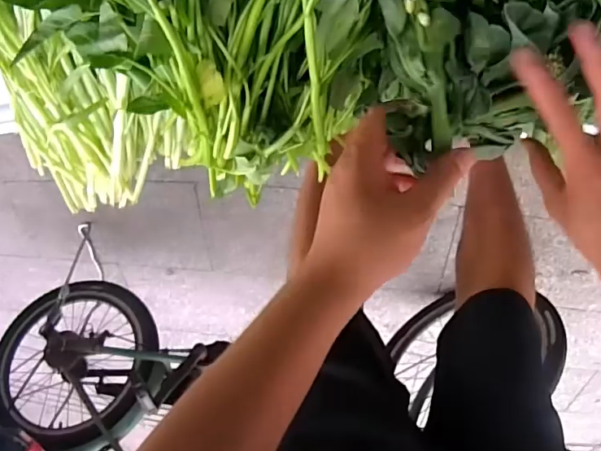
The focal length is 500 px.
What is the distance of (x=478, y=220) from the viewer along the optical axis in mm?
708

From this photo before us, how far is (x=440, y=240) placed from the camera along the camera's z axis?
111.7 centimetres

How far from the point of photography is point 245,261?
122.1 centimetres

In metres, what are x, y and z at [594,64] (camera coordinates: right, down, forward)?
(0.190, -0.119, 0.288)

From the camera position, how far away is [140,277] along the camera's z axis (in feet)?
4.54

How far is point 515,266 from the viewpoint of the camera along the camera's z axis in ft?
1.95

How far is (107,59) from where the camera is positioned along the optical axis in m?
0.37

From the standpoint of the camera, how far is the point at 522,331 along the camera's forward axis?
0.52 metres

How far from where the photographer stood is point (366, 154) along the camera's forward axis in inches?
13.43

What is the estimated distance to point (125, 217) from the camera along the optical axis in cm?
126.2
